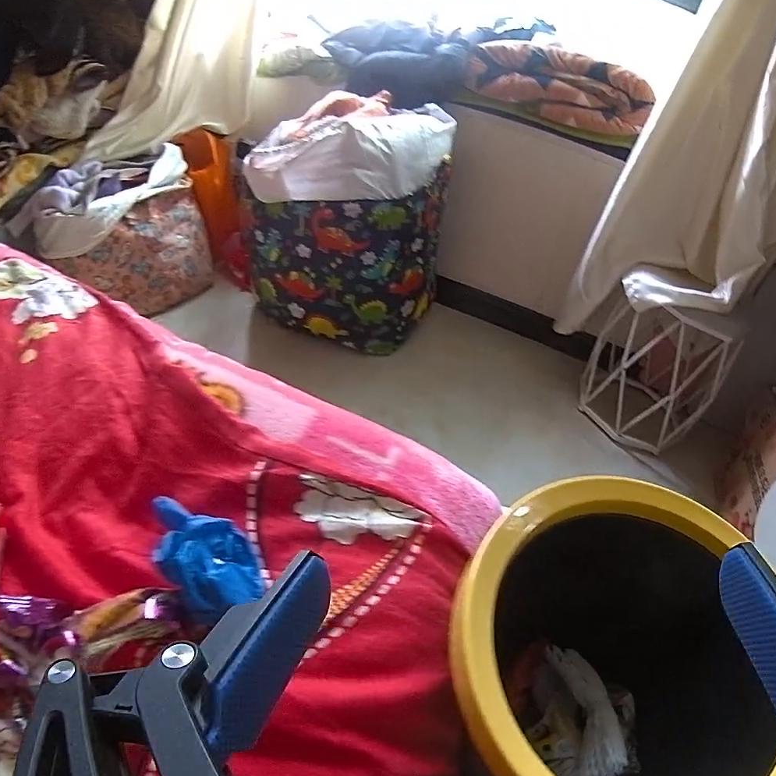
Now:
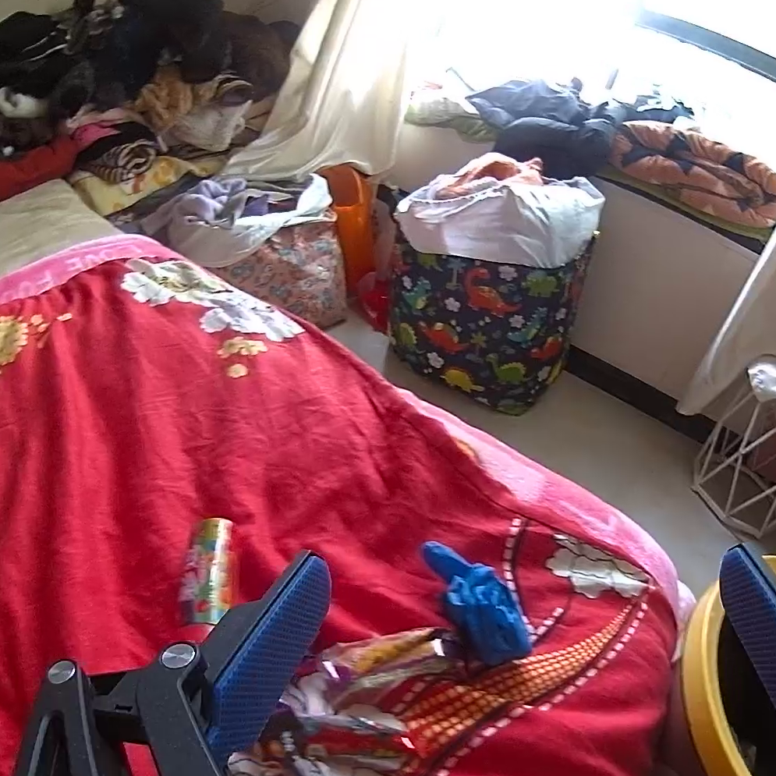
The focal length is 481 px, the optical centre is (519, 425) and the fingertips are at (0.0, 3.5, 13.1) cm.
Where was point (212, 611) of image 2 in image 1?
out of view
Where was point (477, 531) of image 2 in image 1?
[219, 480]
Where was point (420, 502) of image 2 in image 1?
[164, 456]
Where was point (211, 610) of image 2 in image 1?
out of view
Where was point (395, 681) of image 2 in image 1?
[113, 647]
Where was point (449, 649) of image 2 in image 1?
[162, 610]
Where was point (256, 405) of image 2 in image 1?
[37, 386]
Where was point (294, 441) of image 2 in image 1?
[63, 415]
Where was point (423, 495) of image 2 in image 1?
[167, 448]
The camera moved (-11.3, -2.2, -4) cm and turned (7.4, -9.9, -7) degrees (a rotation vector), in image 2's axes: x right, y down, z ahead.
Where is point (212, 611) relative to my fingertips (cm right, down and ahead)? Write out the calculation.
Same point in image 1: out of view, so can't triangulate
Depth ≈ 17.4 cm
Right of the camera ≈ -13.9 cm
Down from the camera ≈ 8.5 cm
From the fingertips = (right, down, depth) − fingertips = (-13.9, 8.5, 17.4) − (0.0, 3.5, 13.1) = (-13.9, 5.0, 4.3) cm
Between the fingers? no
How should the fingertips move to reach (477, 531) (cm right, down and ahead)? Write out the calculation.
Same point in image 1: (219, 480)
Lens distortion: too large to triangulate
Depth ≈ 30.7 cm
Right of the camera = (x − centre x) × depth / focal length = (477 − 519) × 30.7 / 481 = -2.7 cm
Down from the camera = (y − centre y) × depth / focal length = (531 − 425) × 30.7 / 481 = 6.8 cm
From the fingertips = (right, down, depth) − fingertips = (-2.7, 6.8, 30.7) − (0.0, 3.5, 13.1) = (-2.7, 3.3, 17.6) cm
Between the fingers? no
